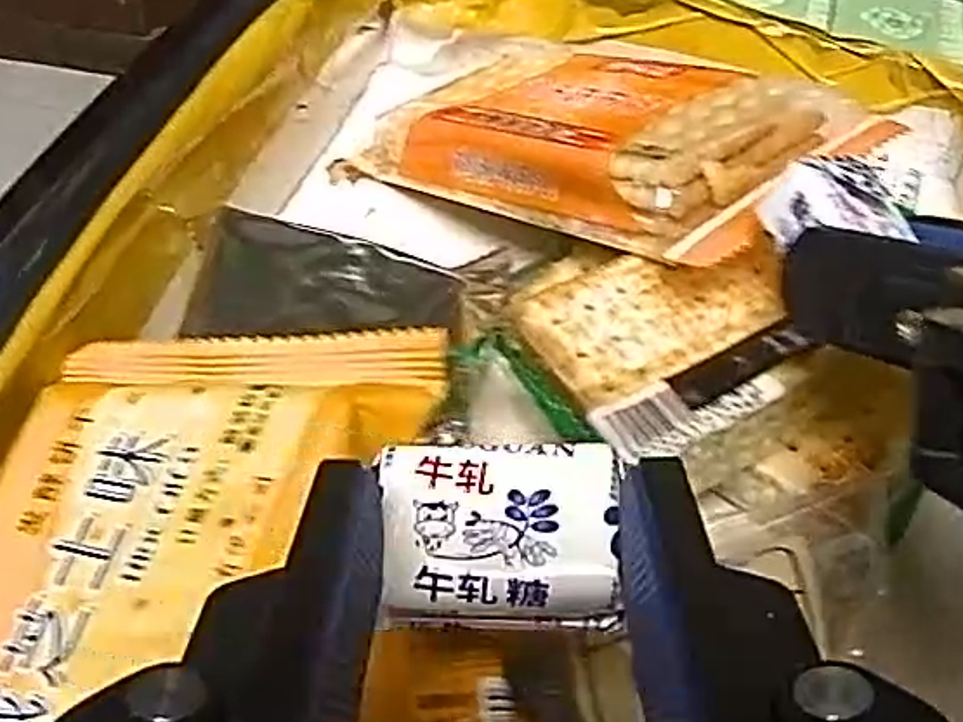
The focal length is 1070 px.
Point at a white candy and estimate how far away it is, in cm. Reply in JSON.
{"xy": [491, 531], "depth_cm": 12.1}
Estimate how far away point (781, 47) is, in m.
0.284
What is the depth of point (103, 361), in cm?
18.2
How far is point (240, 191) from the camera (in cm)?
24.8
